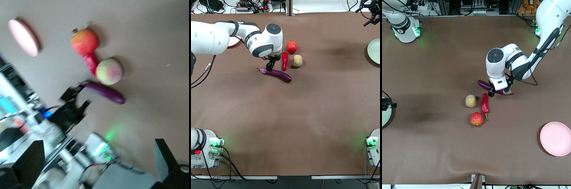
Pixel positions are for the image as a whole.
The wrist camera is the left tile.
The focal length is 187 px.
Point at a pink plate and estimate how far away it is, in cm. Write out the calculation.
Location: (24, 37)
Edge pixels: (12, 19), (38, 53)
Apparent span = √((38 - 12)² + (53 - 19)²) = 43 px
Actual span ≈ 19.5 cm
Distance from the camera = focal length · actual span / apparent span = 187 · 19.5 / 43 = 84.8 cm
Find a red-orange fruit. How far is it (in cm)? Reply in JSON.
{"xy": [85, 41], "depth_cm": 53.4}
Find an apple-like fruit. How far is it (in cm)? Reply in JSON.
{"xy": [109, 72], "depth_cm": 54.1}
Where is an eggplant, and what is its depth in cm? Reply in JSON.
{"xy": [106, 94], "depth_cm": 68.9}
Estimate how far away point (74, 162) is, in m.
1.067
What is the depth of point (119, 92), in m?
0.685
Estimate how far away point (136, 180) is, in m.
1.009
